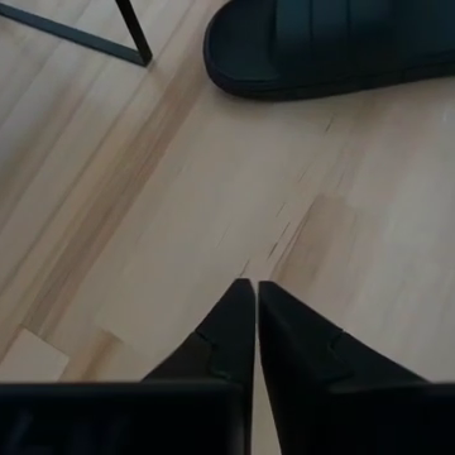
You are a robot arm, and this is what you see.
If the black frame bar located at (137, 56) drifted to the left in the image, would it gain clearance from the black slide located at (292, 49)?
Yes

Is pulling the black frame bar to the right in the photo a way to move it away from the black slide?
No

